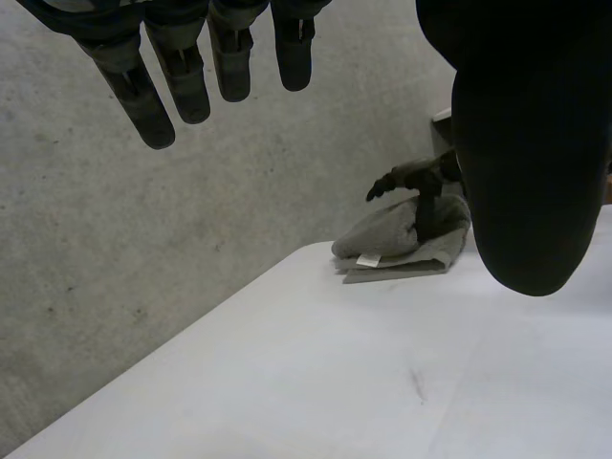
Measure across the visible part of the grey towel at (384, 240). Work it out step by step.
Actual size ≈ 23.7 cm
Opposite edges: (332, 246), (466, 231)
Size in pixels = sqrt((466 - 332)^2 + (246 - 231)^2) = 135 px
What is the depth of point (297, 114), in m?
1.022
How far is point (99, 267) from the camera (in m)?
0.631
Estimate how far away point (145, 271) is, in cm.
68.5
